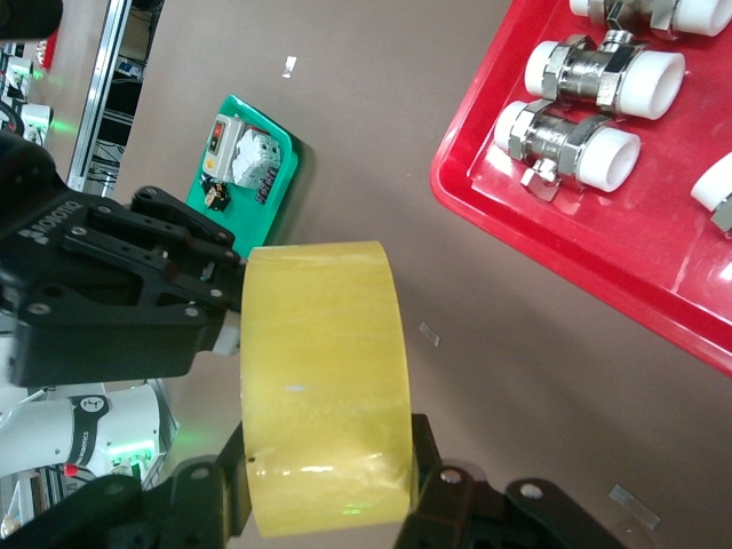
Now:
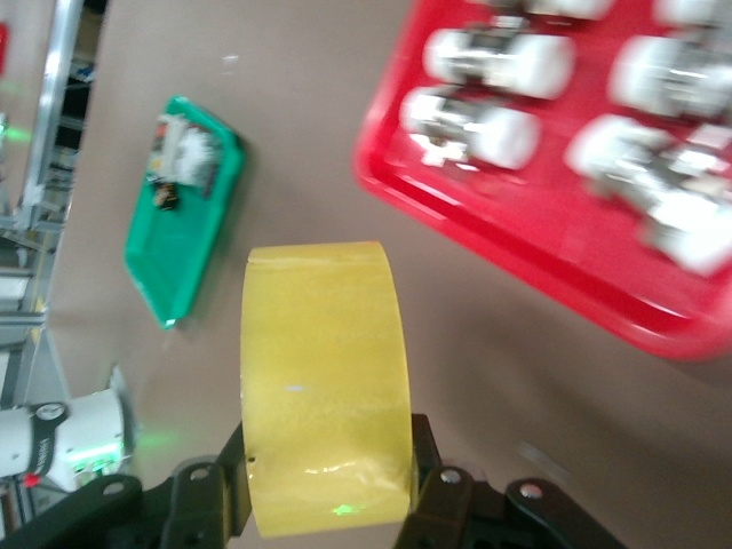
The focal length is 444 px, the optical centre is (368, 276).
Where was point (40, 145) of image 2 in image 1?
[86, 137]
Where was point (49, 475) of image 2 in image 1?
[88, 467]
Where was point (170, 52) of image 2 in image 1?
[226, 52]
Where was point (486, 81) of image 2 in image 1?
[586, 98]
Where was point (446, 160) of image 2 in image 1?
[533, 178]
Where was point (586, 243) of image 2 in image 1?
[691, 274]
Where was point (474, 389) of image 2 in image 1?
[552, 418]
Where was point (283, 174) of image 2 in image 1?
[343, 181]
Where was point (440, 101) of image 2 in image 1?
[530, 116]
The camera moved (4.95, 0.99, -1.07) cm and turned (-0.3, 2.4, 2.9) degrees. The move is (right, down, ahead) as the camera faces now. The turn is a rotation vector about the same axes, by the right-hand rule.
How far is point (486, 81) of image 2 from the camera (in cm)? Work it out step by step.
Same point in image 1: (586, 98)
Lens distortion: small
With the camera's turn undone = (586, 98) rotated by (0.3, -2.4, -2.9) degrees = (555, 89)
Parallax in x = 555 - 486 = 69 px
Pixels from centre = 555 - 368 = 187 px
Depth = (focal length * move right - pixels from centre * move ahead) / parallax = (444 * 4.95 - 187 * (-1.07)) / 69 = (2197.8 - (-200.09)) / 69 = 2397.89 / 69 = 34.8 cm
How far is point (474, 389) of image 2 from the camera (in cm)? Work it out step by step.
Same point in image 1: (552, 418)
Lens distortion: small
With the camera's turn undone = (552, 418) rotated by (0.3, -2.4, -2.9) degrees = (537, 404)
Parallax in x = 537 - 474 = 63 px
Pixels from centre = 537 - 368 = 169 px
Depth = (focal length * move right - pixels from centre * move ahead) / parallax = (444 * 4.95 - 169 * (-1.07)) / 63 = (2197.8 - (-180.83)) / 63 = 2378.63 / 63 = 37.8 cm
